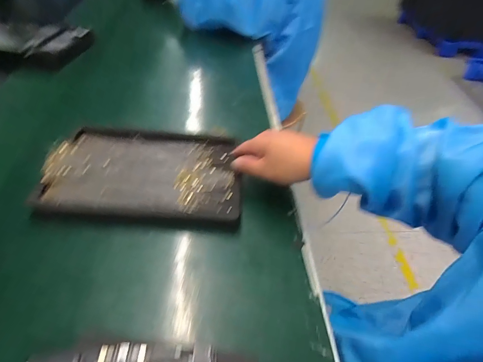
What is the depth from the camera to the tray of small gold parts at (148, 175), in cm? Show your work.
Opposite edges: (41, 169), (241, 179)
Physical size across the line of sight ≈ 27.1 cm
Apparent size = √((241 - 41)² + (179 - 169)²) = 200 px
Focal length ≈ 280 px
Depth = focal length × physical size / apparent size = 280 × 27.1 / 200 = 37.9 cm
